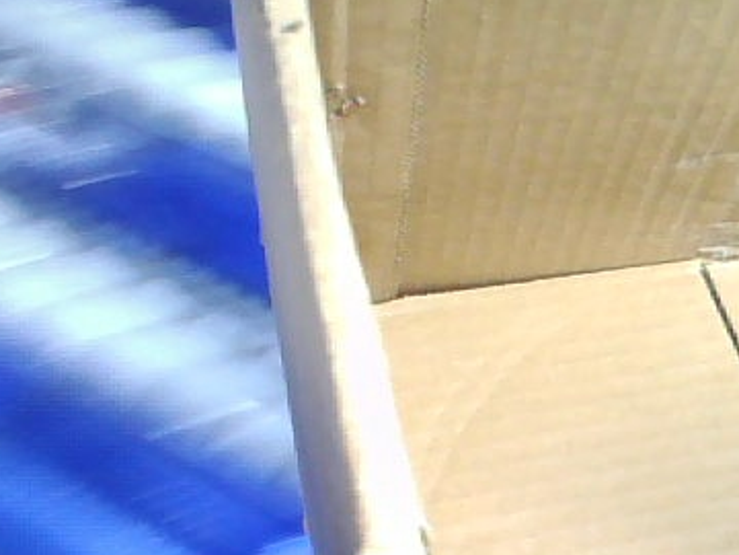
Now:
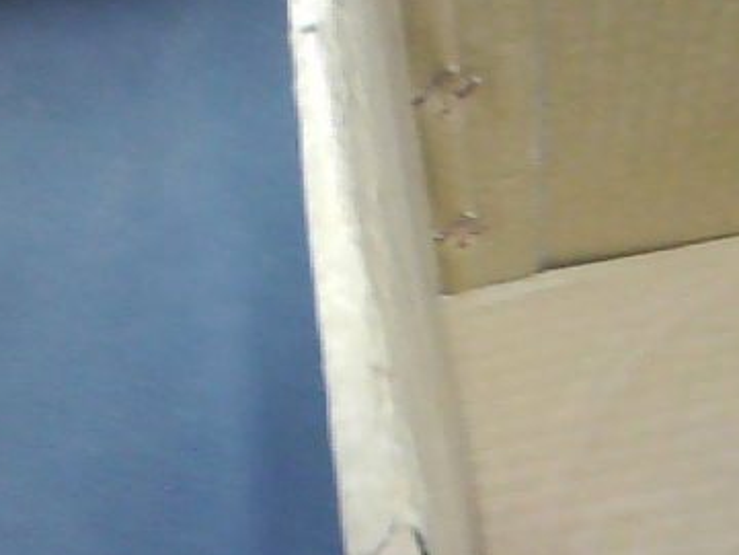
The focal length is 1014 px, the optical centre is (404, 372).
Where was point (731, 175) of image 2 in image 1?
[592, 222]
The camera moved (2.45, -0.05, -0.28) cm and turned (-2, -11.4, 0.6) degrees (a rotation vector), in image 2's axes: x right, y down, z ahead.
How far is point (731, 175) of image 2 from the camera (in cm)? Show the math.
Match in image 1: (592, 222)
Lens distortion: small
With the camera's turn undone = (592, 222) rotated by (2, 11.4, -0.6) degrees = (812, 172)
Parallax in x = 812 - 731 = 81 px
Pixels from centre = 812 - 404 = 408 px
Depth = (focal length * move right - pixels from centre * move ahead) / parallax = (1014 * 2.45 - 408 * (-0.28)) / 81 = (2484.3 - (-114.24)) / 81 = 2598.54 / 81 = 32.1 cm
